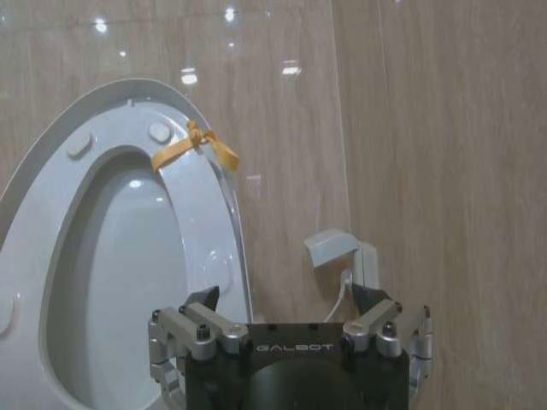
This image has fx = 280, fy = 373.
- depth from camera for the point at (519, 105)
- Roughly 285 millimeters.
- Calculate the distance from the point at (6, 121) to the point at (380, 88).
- roughly 866 millimeters
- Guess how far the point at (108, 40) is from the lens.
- I'd say 699 millimeters.
